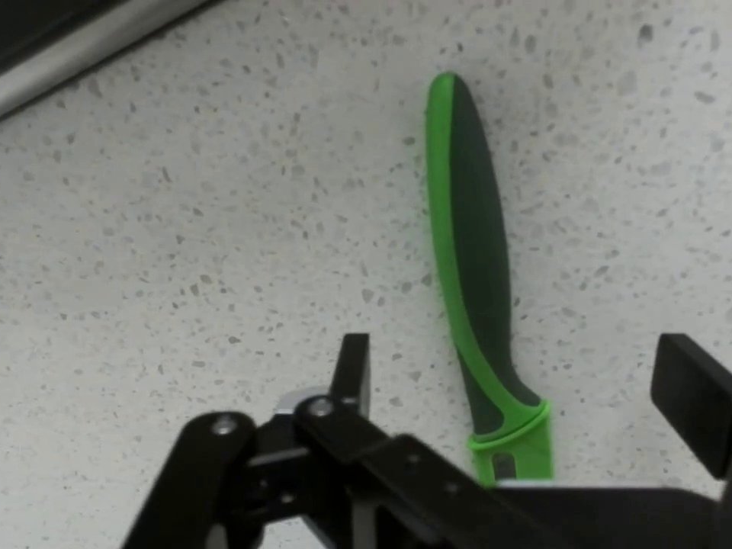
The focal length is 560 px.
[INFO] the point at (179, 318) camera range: 20.5 centimetres
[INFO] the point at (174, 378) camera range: 21.9 centimetres
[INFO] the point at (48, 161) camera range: 18.8 centimetres
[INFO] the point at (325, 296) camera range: 18.8 centimetres
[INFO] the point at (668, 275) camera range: 16.0 centimetres
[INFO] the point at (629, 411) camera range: 18.3 centimetres
